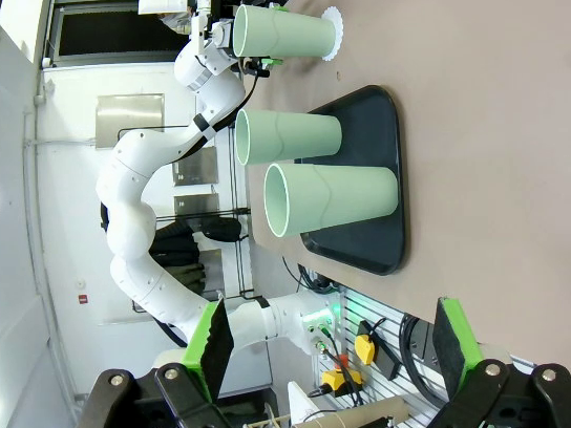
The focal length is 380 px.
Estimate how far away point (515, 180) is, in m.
0.324
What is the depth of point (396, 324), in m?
0.753
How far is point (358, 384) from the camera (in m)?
0.892
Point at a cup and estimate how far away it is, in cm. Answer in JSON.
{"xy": [307, 196], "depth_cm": 41.6}
